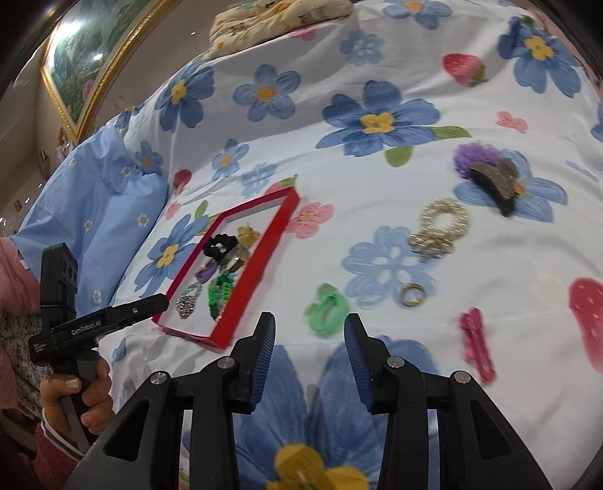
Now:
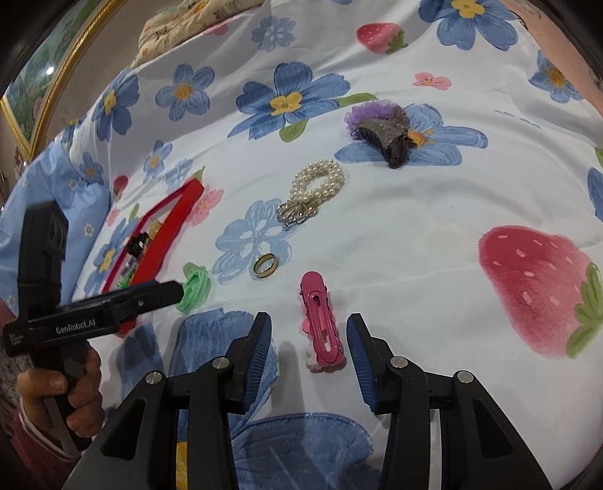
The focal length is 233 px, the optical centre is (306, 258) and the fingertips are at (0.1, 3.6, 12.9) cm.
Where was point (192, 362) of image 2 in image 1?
[348, 391]
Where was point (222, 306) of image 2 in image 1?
[384, 333]
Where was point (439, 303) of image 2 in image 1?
[549, 336]
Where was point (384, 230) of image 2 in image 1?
[511, 275]
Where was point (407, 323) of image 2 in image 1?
[532, 350]
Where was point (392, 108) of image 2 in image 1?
[500, 156]
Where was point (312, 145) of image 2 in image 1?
[424, 176]
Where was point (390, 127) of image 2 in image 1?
[502, 176]
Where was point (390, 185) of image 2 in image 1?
[510, 234]
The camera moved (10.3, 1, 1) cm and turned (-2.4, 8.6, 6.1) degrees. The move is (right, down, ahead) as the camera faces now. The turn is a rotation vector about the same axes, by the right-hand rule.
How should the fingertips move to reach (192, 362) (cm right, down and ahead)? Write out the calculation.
In image 1: (348, 391)
Lens distortion: too large to triangulate
Depth by eye ≈ 14.5 cm
Right of the camera ≈ -8.5 cm
Down from the camera ≈ 7.8 cm
From the fingertips = (right, down, depth) - fingertips = (-8.5, 7.8, 14.5) - (0.1, 3.6, 12.9) = (-8.6, 4.2, 1.6) cm
Would closing now pinch that exact spot? no
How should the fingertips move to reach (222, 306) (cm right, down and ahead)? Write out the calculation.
In image 1: (384, 333)
Lens distortion: too large to triangulate
Depth by eye ≈ 16.3 cm
Right of the camera ≈ -6.3 cm
Down from the camera ≈ 3.6 cm
From the fingertips = (right, down, depth) - fingertips = (-6.3, 3.6, 16.3) - (0.1, 3.6, 12.9) = (-6.4, 0.0, 3.4) cm
Would closing now pinch that exact spot? no
